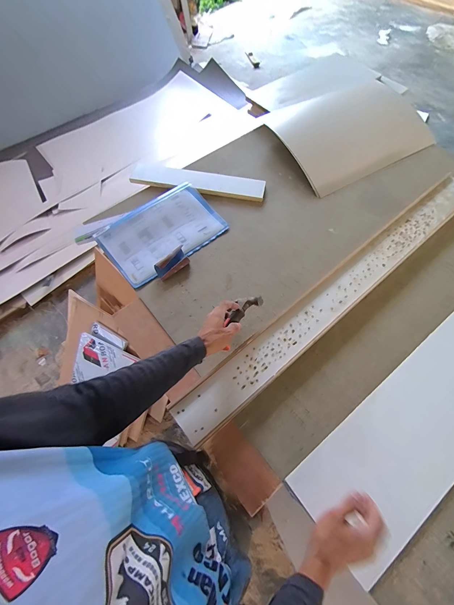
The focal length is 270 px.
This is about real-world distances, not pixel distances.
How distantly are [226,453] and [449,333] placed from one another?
2.055 feet

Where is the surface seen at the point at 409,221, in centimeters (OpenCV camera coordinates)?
(55.8, -24.9, 81.5)

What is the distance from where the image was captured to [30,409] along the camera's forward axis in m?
0.32

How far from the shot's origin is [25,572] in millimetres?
183

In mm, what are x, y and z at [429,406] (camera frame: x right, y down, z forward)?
(456, 235, 599)

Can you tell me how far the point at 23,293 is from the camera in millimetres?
1517

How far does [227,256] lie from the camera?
2.606 ft

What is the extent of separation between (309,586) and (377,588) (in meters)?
0.21

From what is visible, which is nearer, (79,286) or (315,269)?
(315,269)

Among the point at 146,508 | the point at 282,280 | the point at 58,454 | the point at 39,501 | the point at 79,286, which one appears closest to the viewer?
the point at 39,501

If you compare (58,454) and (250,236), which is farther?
(250,236)

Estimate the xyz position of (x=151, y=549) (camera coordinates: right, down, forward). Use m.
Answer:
(-0.080, 0.262, 0.282)

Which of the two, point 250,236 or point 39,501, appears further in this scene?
point 250,236

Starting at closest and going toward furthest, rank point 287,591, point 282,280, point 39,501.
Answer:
point 39,501 → point 287,591 → point 282,280

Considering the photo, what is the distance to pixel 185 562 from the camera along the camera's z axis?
12.85 inches

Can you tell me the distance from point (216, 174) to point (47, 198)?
1.36 meters

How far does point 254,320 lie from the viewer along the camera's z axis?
2.298 feet

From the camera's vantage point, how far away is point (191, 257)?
0.79m

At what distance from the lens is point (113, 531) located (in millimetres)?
252

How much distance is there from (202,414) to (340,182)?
85.2 cm

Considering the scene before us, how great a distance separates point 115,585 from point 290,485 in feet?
1.36

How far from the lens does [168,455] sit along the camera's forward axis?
0.45m

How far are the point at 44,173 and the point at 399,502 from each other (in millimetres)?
2315
